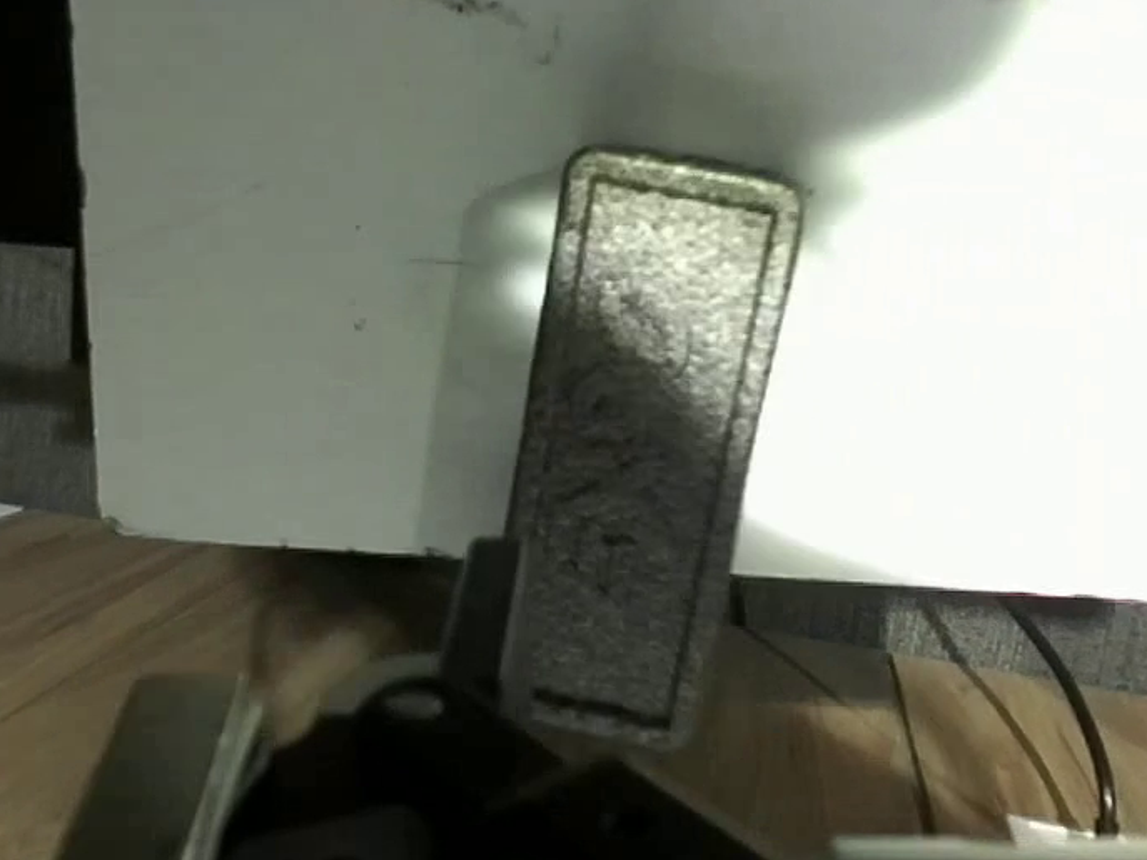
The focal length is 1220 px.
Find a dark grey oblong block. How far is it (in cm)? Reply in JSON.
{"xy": [675, 246], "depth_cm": 24.7}
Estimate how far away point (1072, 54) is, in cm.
25.6
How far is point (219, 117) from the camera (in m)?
0.287
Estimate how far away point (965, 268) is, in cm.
26.6
